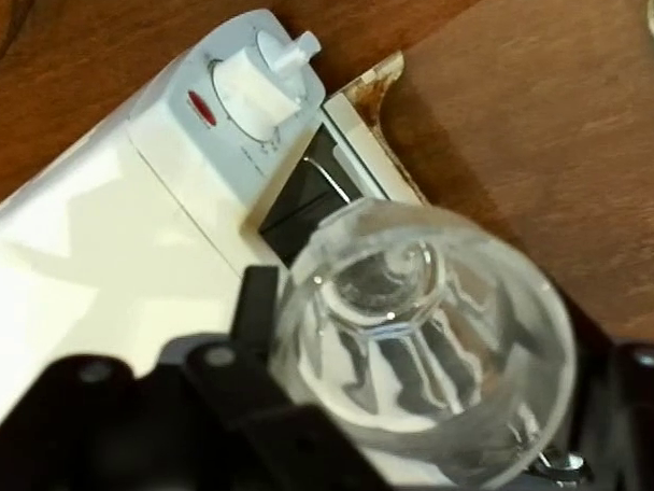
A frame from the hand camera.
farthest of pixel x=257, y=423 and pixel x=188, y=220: pixel x=188, y=220
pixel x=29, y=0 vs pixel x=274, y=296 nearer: pixel x=274, y=296
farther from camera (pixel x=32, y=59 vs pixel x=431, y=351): pixel x=32, y=59
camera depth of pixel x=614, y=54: 0.438 m
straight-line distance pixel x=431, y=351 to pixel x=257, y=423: 0.068 m
